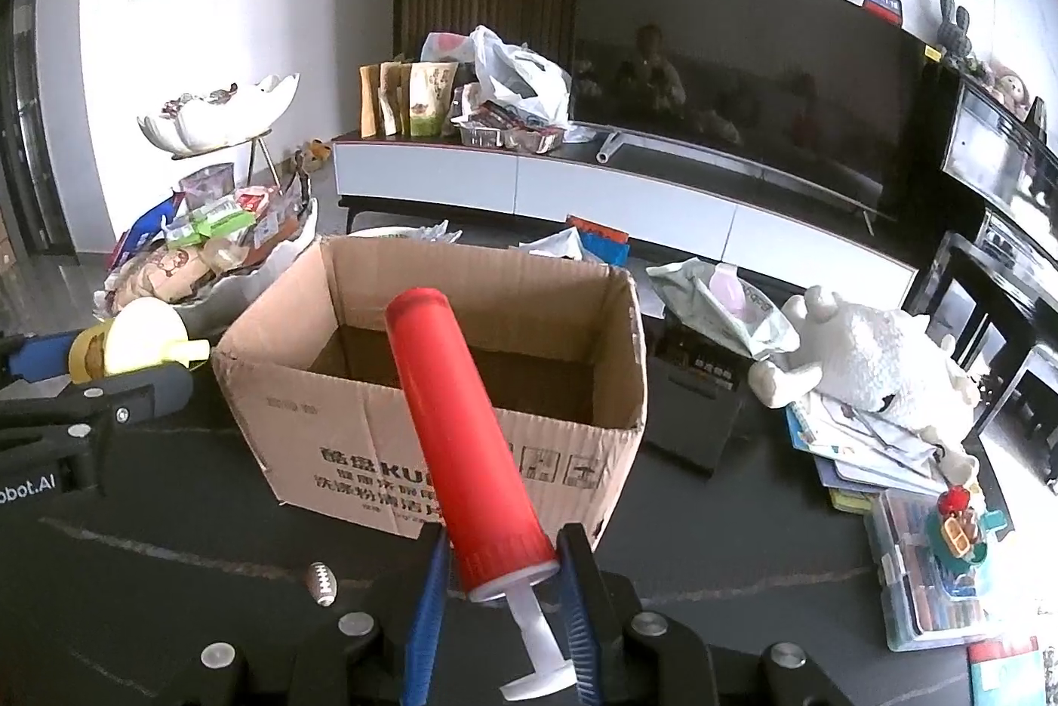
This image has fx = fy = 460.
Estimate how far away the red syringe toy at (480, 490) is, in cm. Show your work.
True span ≈ 2.2 cm
Opposite edges: (440, 503), (522, 478)
Span in pixels = √((522 − 440)² + (503 − 478)²) = 86 px
Depth = focal length × true span ÷ span in pixels = 460 × 2.2 ÷ 86 = 11.8 cm
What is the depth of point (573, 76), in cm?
121.4
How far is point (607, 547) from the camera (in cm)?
32.1
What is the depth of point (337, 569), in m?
0.30
